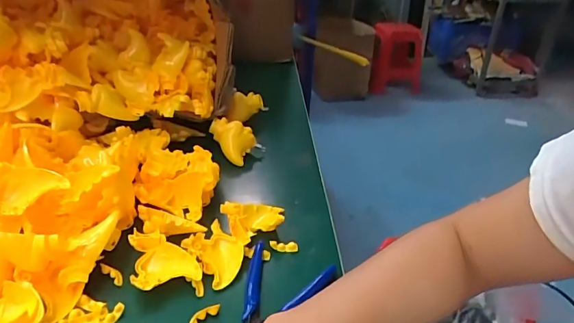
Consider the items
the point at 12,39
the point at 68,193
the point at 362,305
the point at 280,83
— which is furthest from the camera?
the point at 280,83

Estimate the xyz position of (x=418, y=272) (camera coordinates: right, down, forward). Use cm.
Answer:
(10.7, 9.1, 33.5)

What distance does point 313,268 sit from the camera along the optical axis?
1.353 feet

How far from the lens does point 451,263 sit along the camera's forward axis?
0.344 metres

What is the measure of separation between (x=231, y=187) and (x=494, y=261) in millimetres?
330

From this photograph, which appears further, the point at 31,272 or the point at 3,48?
the point at 3,48

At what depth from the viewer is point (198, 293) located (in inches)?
14.54

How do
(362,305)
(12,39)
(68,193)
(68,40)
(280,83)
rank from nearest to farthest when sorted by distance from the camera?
1. (362,305)
2. (68,193)
3. (12,39)
4. (68,40)
5. (280,83)

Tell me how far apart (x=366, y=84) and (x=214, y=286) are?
2.399m

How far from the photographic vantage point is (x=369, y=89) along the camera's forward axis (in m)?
2.695

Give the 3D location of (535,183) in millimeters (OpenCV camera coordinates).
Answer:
(177, 15, 294)

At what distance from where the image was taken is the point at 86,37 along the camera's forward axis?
0.577 metres

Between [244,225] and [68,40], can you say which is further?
[68,40]

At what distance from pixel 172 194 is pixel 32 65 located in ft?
0.835

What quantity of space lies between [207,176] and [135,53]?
10.40 inches

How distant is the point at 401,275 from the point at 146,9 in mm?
530

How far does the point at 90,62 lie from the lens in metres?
0.594

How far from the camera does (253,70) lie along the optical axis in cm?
92.1

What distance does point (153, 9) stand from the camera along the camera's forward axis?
0.635m

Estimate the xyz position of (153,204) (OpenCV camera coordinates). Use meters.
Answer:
(-0.146, 0.047, 0.451)

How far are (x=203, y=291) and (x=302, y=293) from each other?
3.48 inches

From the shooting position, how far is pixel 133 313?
13.67 inches

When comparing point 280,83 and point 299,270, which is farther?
point 280,83
